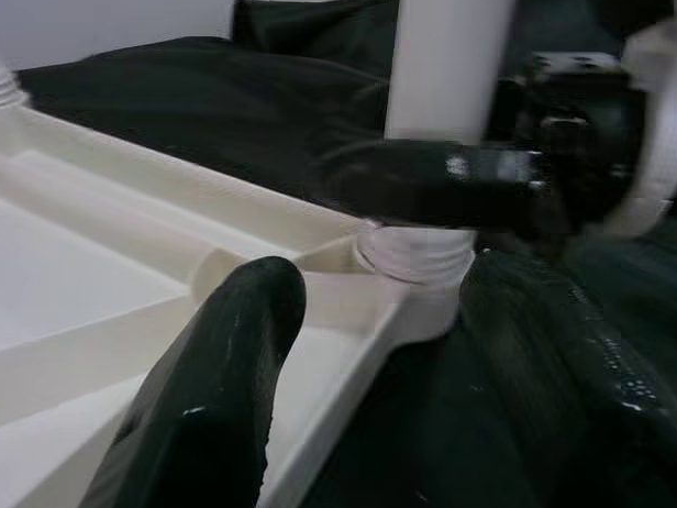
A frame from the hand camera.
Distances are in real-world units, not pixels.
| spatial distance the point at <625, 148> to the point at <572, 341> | 3 inches |
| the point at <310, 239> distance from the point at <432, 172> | 5 inches |
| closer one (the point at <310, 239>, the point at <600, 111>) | the point at <600, 111> |
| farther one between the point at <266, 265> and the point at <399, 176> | the point at <399, 176> |
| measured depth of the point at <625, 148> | 5 inches |
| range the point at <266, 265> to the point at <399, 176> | 2 inches |
